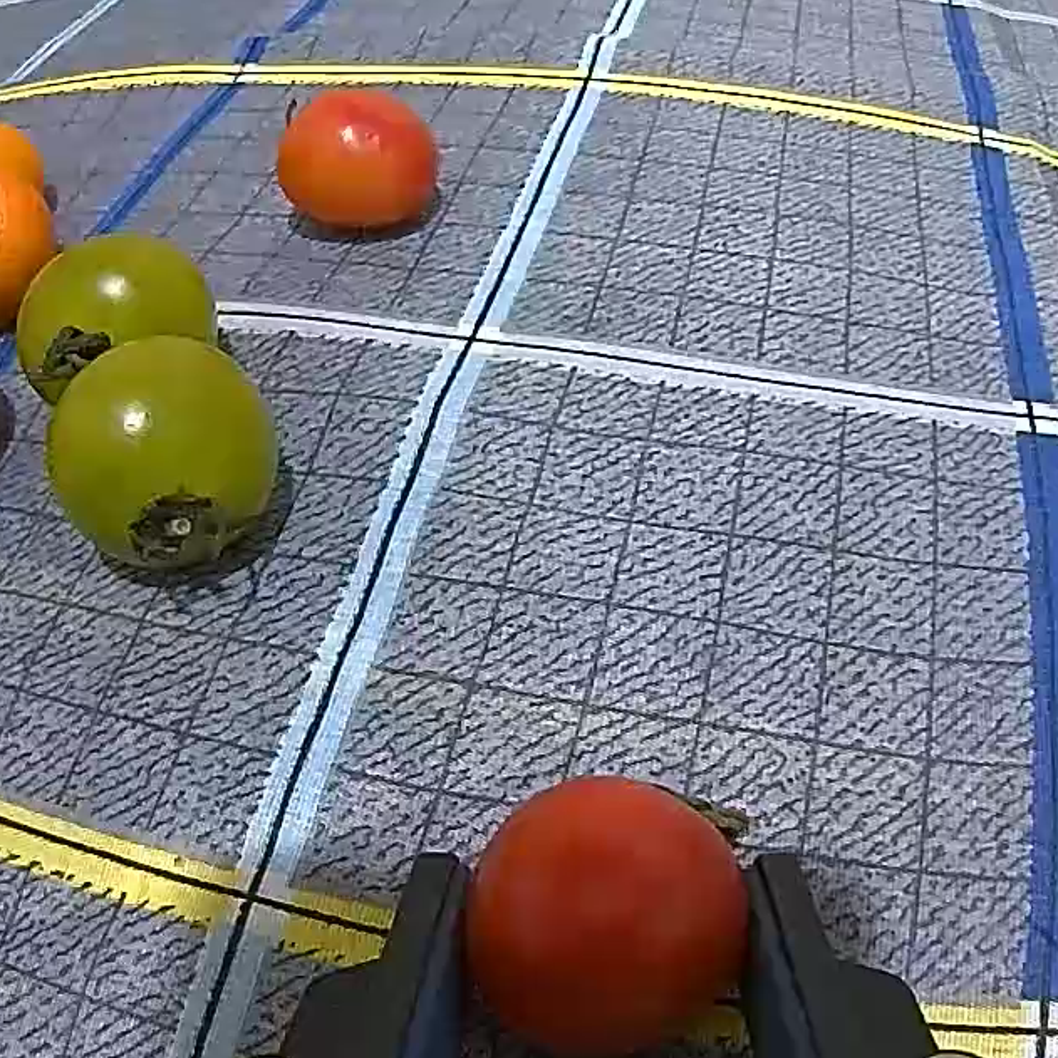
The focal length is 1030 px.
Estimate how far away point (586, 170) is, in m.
0.222
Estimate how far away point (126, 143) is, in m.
0.240
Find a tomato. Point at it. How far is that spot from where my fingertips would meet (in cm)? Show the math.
Where the fingertips would meet: at (606, 909), depth ≈ 12.9 cm
Tomato: at (602, 914), depth ≈ 10.2 cm
Forward = object depth − fingertip depth = 10.2 − 12.9 = -2.7 cm
Right of the fingertips ≈ -0.1 cm
Down from the fingertips ≈ -0.7 cm
Distance = √(forward² + right² + down²) = √((-2.7)² + (-0.1)² + (-0.7)²) = 2.8 cm
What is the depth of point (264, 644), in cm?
15.0
